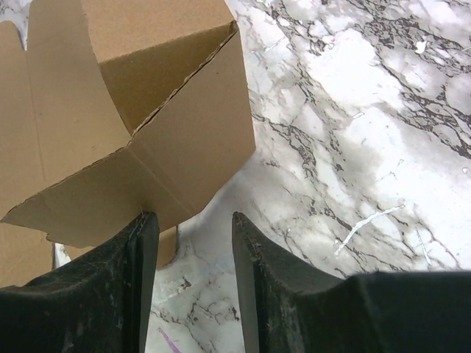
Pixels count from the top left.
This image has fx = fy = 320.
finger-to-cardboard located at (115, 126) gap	107 millimeters.
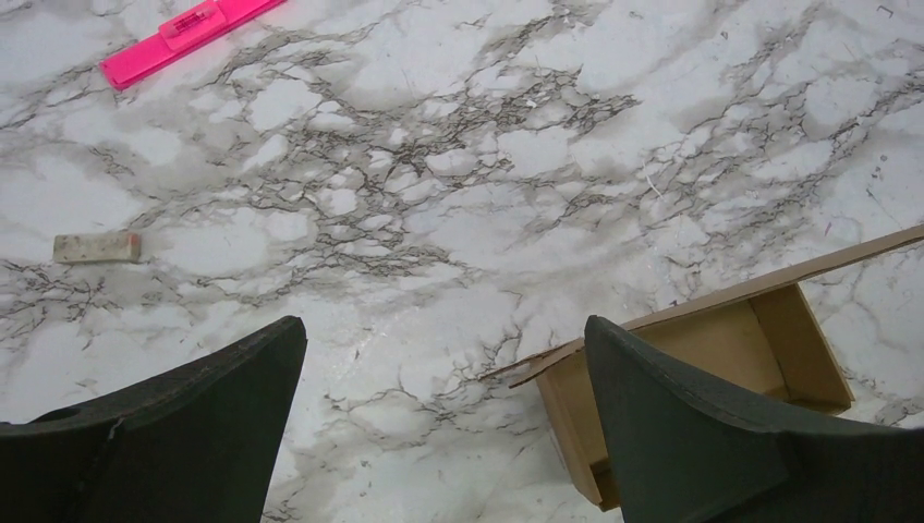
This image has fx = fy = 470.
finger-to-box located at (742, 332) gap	299 millimeters.
